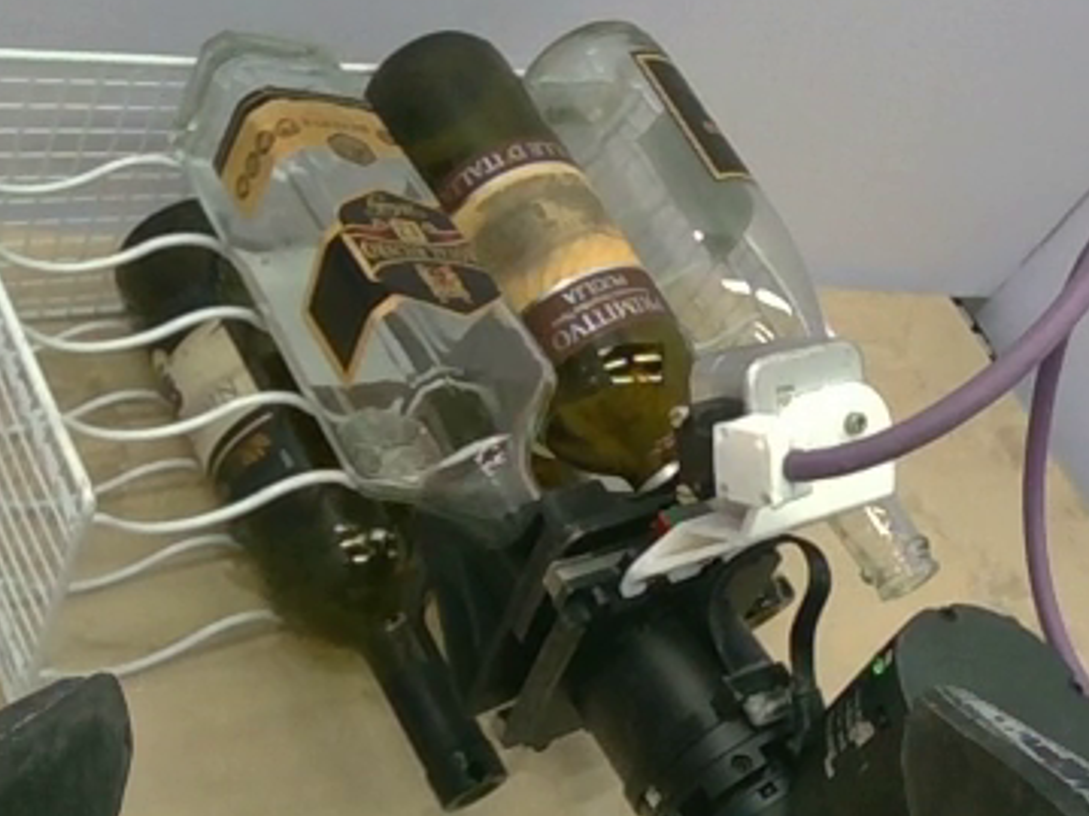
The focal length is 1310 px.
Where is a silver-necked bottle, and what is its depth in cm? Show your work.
Pixel: (414, 362)
Edge pixels: (273, 334), (450, 223)
Size in the image = √((450 - 273)² + (334 - 223)²) = 209 px
Actual size ≈ 7.7 cm
Distance = focal length × actual size / size in the image = 1310 × 7.7 / 209 = 48.3 cm
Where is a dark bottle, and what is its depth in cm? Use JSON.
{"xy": [323, 538], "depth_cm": 52.1}
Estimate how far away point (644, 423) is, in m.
0.52
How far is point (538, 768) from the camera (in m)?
0.58
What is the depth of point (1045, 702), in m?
0.30
